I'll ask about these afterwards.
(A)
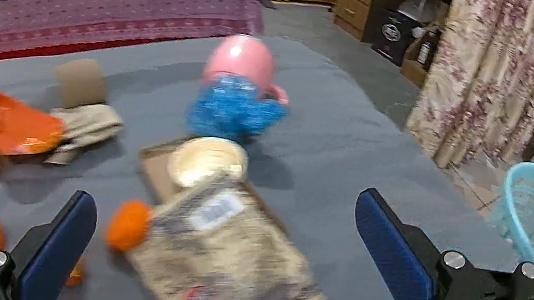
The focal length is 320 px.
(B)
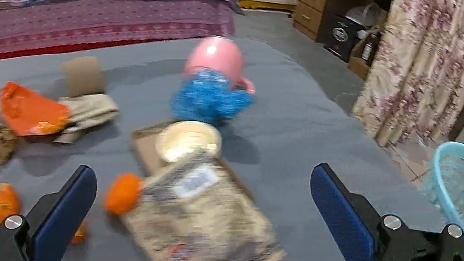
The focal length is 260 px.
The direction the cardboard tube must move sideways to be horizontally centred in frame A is right.
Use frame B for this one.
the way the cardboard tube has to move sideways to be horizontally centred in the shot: right.
